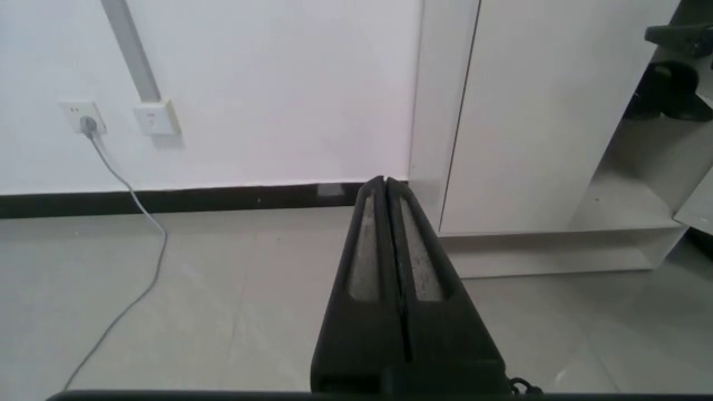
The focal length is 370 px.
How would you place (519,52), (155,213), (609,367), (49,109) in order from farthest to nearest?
(155,213), (49,109), (609,367), (519,52)

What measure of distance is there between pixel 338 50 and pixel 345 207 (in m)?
0.317

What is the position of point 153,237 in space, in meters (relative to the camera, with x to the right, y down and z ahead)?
(-0.386, 0.065, 0.711)

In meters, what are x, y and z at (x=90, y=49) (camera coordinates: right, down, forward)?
(-0.412, -0.246, 0.577)

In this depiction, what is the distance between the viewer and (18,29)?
0.557m

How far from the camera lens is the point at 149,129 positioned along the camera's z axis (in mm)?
639

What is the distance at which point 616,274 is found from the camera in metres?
0.657

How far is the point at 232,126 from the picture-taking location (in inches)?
26.14

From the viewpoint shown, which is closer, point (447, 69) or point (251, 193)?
point (447, 69)

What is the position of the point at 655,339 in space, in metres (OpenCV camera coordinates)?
(0.478, 0.212, 0.562)

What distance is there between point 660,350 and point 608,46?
1.527 ft

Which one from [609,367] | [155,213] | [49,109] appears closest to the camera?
[609,367]

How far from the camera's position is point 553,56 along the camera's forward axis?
0.396m

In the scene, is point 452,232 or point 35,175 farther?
point 35,175

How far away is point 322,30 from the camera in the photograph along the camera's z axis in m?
0.579

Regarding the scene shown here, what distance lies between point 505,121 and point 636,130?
0.379m

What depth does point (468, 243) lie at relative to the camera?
68.3cm

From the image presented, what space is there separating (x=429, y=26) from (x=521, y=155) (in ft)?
0.735

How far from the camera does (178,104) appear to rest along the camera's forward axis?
63.5cm

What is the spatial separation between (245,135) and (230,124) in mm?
33

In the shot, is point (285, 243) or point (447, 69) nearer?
point (447, 69)

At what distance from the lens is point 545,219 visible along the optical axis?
1.818ft

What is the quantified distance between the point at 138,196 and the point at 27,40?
0.300 m
